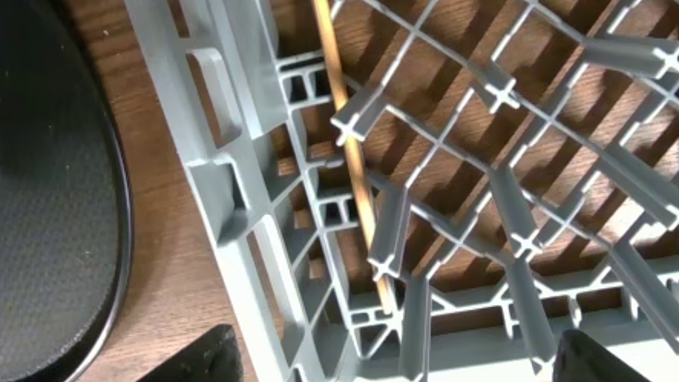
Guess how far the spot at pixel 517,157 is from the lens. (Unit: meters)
Roughly 0.24 meters.
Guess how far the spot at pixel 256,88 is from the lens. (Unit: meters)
Roughly 0.22 meters.
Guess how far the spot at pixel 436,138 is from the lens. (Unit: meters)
Roughly 0.23 meters.
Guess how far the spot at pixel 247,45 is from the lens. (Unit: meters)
Roughly 0.22 meters.
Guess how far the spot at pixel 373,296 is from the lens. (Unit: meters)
Roughly 0.29 meters.
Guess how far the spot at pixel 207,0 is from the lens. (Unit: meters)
Roughly 0.20 meters.
